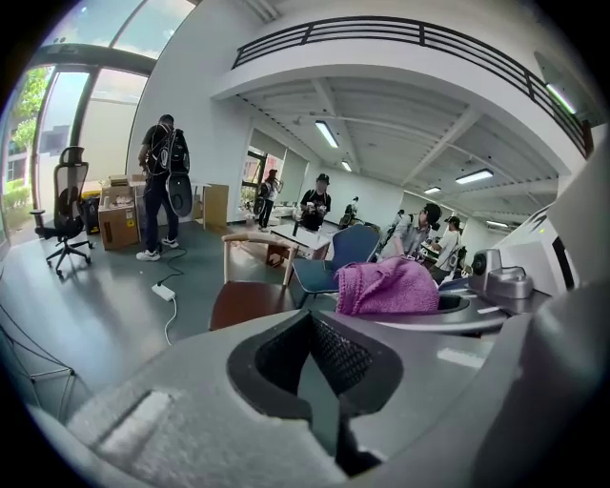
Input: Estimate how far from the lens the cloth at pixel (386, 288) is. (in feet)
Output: 0.3
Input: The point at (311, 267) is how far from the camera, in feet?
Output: 3.5
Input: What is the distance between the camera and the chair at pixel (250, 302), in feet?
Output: 2.1
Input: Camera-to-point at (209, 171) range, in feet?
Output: 7.6
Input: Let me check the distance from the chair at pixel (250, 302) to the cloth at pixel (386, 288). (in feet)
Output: 2.2
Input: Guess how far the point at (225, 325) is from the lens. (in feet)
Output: 1.6
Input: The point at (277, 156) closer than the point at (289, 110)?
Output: No.
